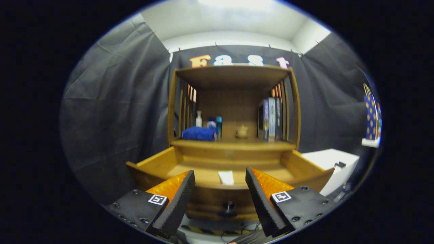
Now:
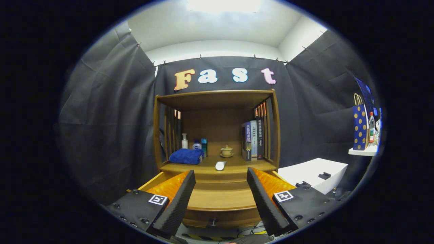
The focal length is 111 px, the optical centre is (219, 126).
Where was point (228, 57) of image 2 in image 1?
[243, 46]
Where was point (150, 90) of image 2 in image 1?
[165, 74]
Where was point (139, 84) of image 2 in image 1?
[155, 68]
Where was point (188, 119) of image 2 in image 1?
[204, 98]
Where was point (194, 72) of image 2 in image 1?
[209, 57]
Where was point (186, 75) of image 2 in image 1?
[202, 60]
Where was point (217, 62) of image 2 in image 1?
[232, 50]
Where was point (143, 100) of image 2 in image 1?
[157, 83]
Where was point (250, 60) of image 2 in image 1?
[265, 49]
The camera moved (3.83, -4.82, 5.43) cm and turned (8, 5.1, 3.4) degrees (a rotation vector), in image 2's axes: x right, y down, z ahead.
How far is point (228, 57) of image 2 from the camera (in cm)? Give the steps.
In image 1: (243, 46)
Lens distortion: too large to triangulate
Depth ~ 141.9 cm
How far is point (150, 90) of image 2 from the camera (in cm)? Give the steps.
In image 1: (165, 74)
Lens distortion: too large to triangulate
Depth ~ 129.5 cm
